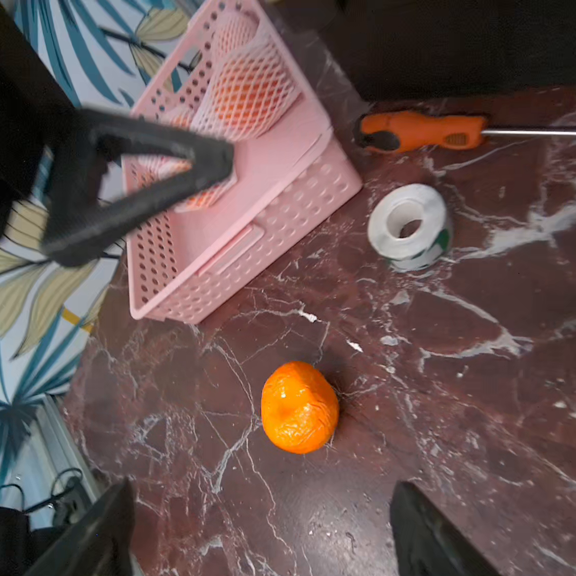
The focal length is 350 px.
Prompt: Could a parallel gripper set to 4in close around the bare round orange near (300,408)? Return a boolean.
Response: True

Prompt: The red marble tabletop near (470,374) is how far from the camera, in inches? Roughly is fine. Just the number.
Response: 9

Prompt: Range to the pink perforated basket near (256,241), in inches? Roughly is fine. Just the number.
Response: 12

